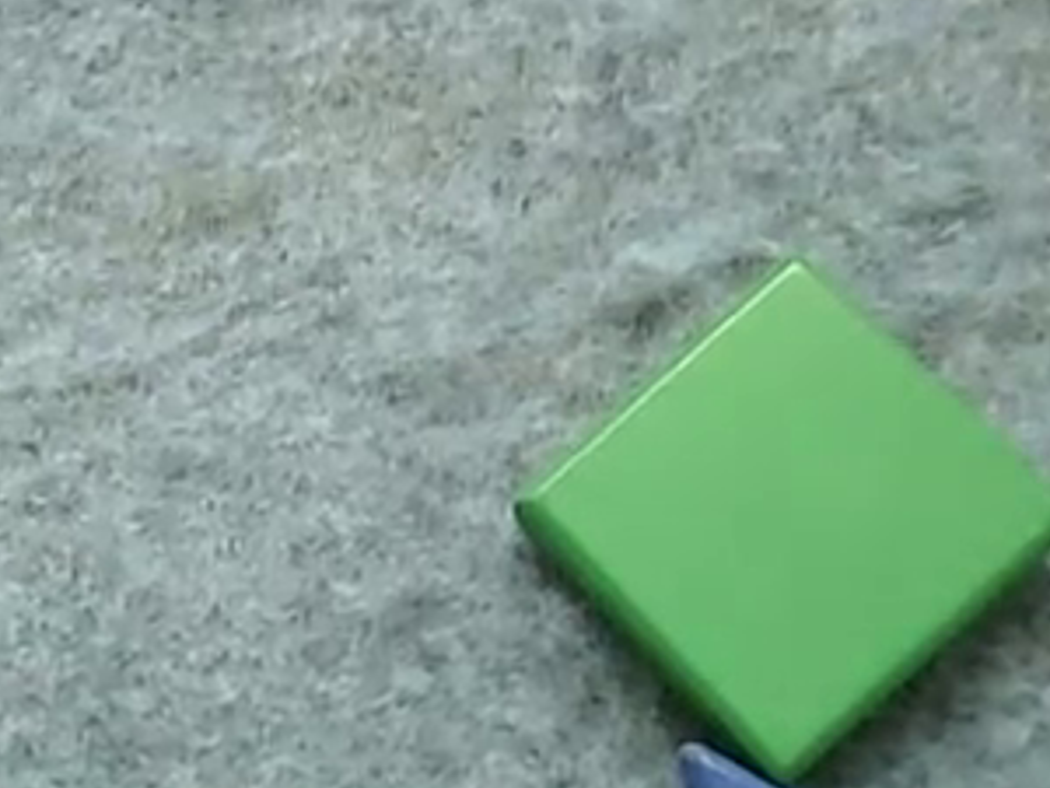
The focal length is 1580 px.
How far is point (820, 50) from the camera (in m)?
0.157
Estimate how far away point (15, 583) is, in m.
0.160
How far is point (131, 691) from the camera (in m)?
0.156
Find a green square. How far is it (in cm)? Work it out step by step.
Location: (803, 513)
Edges: (645, 660), (935, 376)
Size in pixels = √((935 - 645)² + (660 - 376)²) = 406 px
True size ≈ 3.6 cm
Depth = focal length × true size / size in pixels = 1580 × 3.6 / 406 = 14.0 cm
